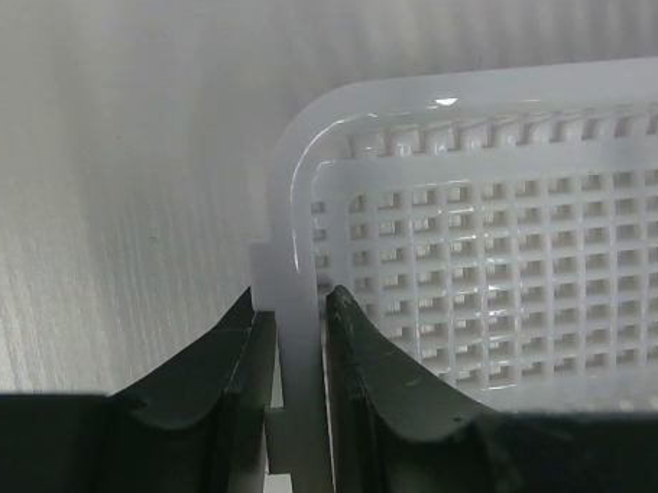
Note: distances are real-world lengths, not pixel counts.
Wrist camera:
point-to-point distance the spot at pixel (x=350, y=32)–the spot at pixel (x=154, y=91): 5.4 centimetres
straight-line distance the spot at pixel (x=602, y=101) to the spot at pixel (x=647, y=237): 5.6 centimetres
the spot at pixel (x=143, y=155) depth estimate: 14.3 centimetres
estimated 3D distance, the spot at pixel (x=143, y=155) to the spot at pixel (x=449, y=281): 8.9 centimetres
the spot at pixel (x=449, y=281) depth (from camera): 16.0 centimetres
